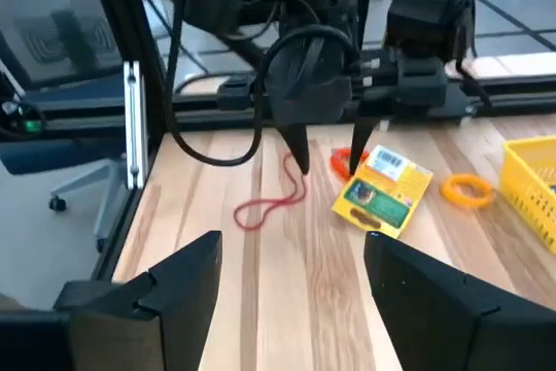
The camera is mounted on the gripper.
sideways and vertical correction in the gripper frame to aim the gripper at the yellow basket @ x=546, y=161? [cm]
It's 28.3 cm right and 4.0 cm down.

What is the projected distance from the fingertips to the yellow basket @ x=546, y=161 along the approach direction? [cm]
Roughly 23.5 cm ahead of the tips.

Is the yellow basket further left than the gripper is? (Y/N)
N

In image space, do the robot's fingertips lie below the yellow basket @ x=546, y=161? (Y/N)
Y.

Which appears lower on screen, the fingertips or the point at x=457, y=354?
The point at x=457, y=354 is lower in the camera image.

